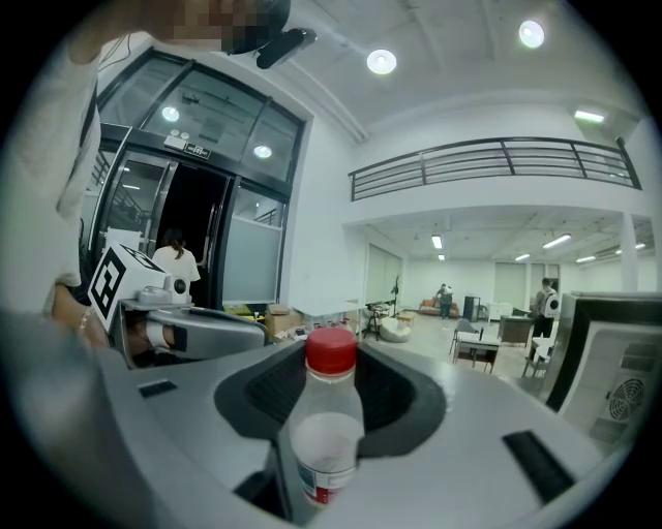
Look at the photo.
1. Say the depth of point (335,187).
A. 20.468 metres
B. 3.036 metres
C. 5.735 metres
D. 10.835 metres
B
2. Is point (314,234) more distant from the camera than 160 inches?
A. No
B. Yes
A
